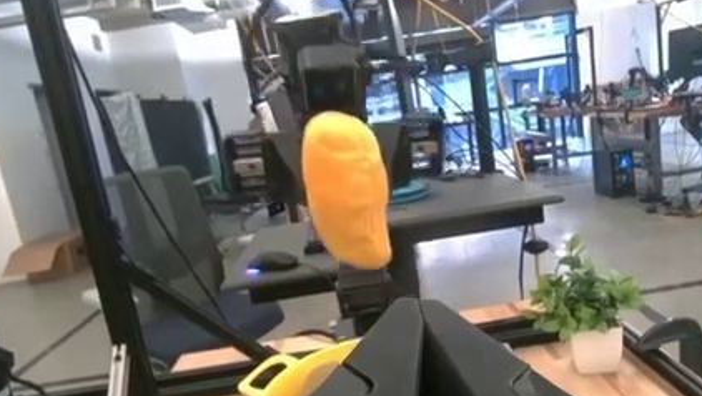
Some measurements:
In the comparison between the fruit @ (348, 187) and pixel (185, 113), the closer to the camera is the fruit @ (348, 187).
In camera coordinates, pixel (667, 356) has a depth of 0.68 m.
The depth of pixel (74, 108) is 0.76 m.
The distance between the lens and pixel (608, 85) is 5.12 m.
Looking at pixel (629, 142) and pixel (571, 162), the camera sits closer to pixel (629, 142).
